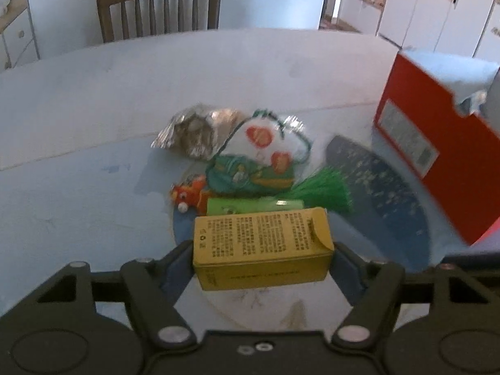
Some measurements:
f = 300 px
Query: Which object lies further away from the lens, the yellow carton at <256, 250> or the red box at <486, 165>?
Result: The red box
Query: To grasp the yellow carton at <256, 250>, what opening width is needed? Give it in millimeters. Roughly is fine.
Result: 33mm
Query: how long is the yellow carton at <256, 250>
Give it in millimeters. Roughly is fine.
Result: 59mm
